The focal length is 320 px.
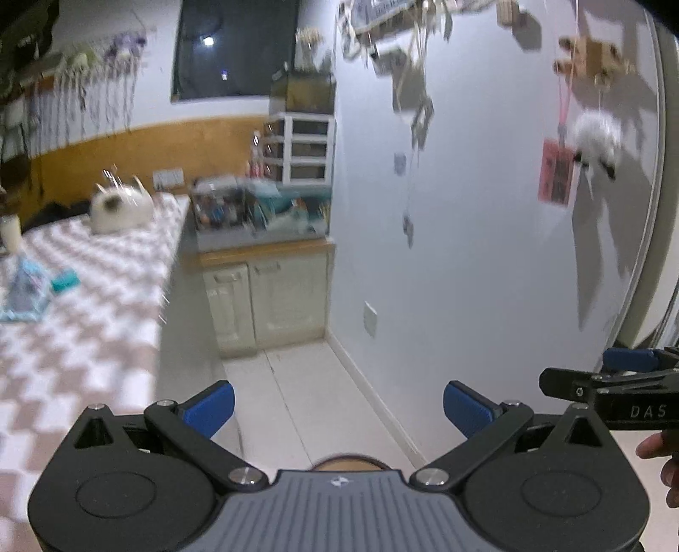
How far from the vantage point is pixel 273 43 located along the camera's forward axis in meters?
1.263

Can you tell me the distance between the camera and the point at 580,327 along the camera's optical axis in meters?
0.401

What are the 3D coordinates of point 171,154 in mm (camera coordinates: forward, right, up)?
(1303, -844, 785)

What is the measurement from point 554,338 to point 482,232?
0.827 feet

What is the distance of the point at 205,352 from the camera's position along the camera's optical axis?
0.678m

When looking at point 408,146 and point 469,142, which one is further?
point 408,146

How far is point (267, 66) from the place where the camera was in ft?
4.334

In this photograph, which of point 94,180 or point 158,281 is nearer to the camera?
point 158,281

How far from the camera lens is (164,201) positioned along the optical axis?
0.696 meters

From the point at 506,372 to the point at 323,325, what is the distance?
99.5 cm

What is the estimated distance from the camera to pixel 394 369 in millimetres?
995

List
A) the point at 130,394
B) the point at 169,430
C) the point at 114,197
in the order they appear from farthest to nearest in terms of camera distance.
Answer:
the point at 114,197, the point at 130,394, the point at 169,430

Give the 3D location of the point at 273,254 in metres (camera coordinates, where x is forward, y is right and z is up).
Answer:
(1.196, -0.252, 0.214)

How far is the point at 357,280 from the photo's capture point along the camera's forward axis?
1.143 meters

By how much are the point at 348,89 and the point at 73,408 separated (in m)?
1.183

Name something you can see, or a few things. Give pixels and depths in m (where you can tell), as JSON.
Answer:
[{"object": "checkered counter", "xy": [106, 297], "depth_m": 0.314}, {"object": "crumpled pale-blue packet", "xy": [28, 292]}, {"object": "white teapot", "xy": [121, 208], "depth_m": 0.551}]

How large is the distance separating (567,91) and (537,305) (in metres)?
0.375

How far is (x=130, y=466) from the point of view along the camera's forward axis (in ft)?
0.177
